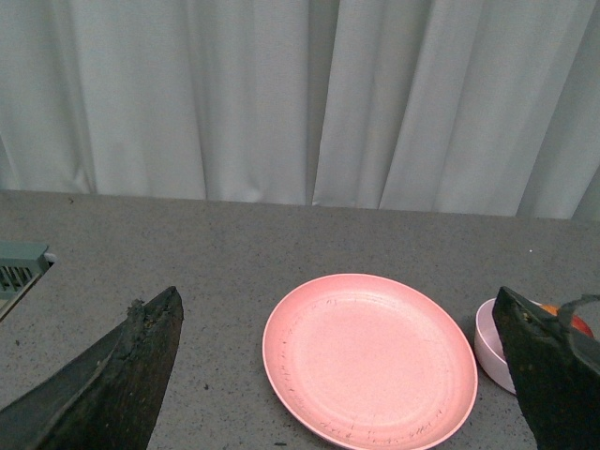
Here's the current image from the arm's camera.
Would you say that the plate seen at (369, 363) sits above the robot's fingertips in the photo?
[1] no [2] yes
1
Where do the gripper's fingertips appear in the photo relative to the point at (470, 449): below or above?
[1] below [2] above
2
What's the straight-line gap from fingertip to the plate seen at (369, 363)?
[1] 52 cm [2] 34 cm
2
